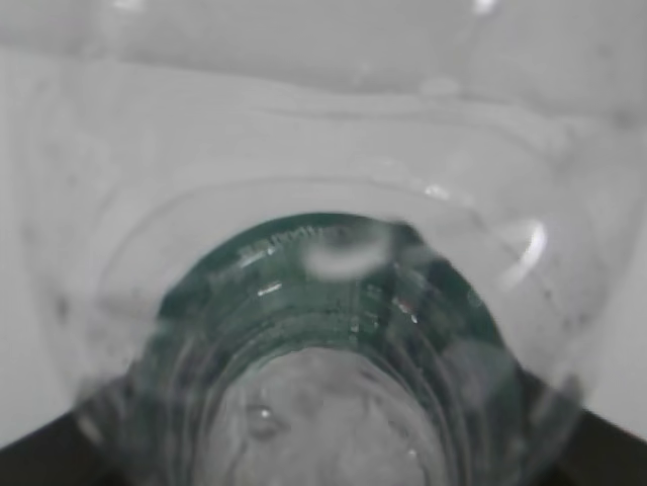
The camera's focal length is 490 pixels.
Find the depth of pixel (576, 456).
Approximately 6.5 centimetres.
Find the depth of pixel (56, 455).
Approximately 6.5 centimetres.
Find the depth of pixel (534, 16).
Approximately 36.5 centimetres.
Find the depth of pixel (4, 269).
Approximately 20.6 centimetres.
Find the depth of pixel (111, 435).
Approximately 7.1 centimetres.
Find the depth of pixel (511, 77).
Approximately 37.3 centimetres.
